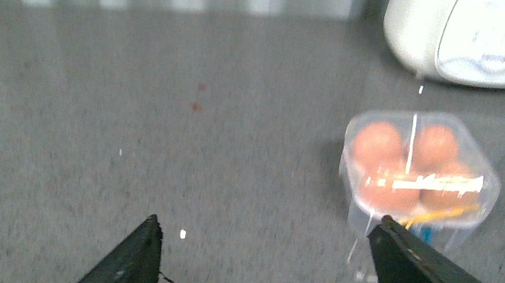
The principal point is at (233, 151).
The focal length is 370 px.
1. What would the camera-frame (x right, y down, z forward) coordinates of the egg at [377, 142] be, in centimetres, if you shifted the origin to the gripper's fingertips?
10.7, -2.9, 19.2
